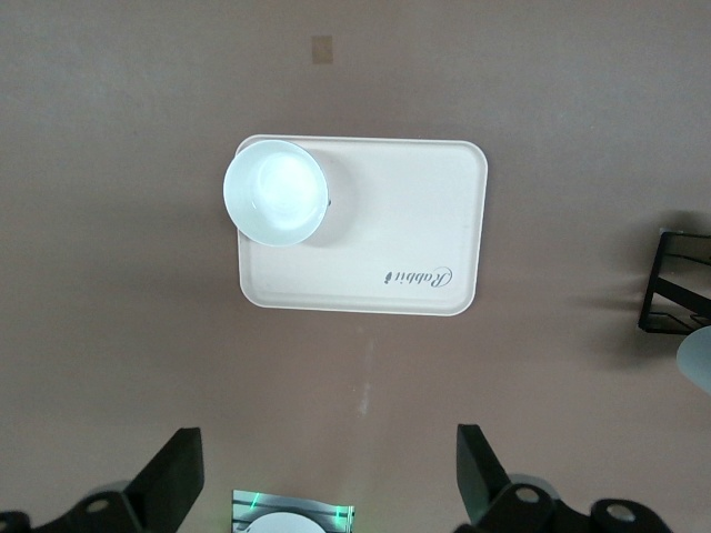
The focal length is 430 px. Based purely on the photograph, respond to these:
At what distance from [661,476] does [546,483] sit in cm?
16.4

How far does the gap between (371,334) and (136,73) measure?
437 millimetres

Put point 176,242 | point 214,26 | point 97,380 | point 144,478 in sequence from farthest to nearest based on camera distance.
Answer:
point 97,380
point 176,242
point 214,26
point 144,478

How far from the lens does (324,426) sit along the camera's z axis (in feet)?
2.066

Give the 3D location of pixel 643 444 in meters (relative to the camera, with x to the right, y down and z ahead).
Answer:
(0.408, 0.249, 0.611)

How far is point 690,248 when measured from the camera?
53.2cm

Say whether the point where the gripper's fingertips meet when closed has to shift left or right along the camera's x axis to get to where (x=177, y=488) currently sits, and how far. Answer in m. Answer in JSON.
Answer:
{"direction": "left", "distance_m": 0.045}

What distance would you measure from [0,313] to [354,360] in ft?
1.672

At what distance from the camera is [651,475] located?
624 mm

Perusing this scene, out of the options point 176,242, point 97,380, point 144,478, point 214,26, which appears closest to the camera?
point 144,478

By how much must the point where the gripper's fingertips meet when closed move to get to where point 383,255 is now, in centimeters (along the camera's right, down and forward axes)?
(4.2, -8.2, 39.1)

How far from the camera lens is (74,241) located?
0.573 m

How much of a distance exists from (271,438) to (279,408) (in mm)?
54

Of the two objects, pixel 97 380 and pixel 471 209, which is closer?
pixel 471 209

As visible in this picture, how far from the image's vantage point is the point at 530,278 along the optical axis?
555mm

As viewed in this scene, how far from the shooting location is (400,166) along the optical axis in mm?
524

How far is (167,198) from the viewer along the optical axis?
551 mm

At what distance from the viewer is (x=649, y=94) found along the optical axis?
488 mm

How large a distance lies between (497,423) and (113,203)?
1.979ft

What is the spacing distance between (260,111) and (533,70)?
12.65 inches

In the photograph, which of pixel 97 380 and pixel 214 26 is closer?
pixel 214 26

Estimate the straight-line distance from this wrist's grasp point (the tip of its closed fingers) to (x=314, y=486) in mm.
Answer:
567

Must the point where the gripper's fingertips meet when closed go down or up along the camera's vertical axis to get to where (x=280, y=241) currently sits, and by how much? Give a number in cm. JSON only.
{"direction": "up", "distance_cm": 9.8}

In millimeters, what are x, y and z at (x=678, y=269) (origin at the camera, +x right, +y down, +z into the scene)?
(405, -3, 541)

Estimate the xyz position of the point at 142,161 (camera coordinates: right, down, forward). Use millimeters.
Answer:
(-273, -139, 540)

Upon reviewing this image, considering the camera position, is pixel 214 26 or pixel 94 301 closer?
pixel 214 26

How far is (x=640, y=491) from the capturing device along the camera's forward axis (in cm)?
63.2
